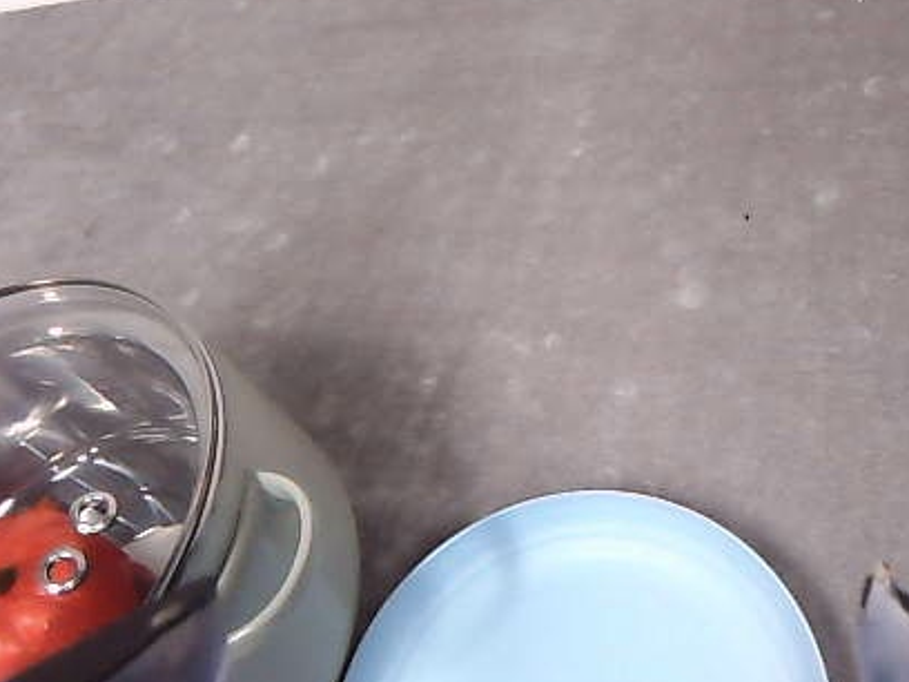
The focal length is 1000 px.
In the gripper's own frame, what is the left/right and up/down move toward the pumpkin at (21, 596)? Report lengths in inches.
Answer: 8 to the left, then 5 down
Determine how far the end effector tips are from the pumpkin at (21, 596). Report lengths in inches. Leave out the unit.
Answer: 13
